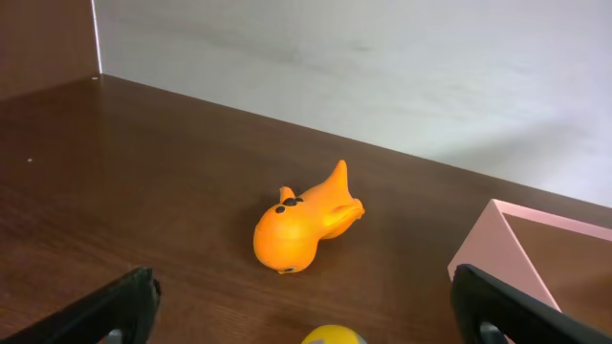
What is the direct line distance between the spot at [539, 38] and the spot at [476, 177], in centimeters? Estimated: 25.2 cm.
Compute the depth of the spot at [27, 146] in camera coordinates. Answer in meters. Estimated at 0.400 m.
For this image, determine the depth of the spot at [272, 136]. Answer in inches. Close to 22.4 in.
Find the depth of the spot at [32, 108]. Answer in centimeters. Somewhere near 48.5 cm.
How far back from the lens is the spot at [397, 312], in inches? It's 11.6 in away.
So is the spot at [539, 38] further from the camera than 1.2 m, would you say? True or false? False.
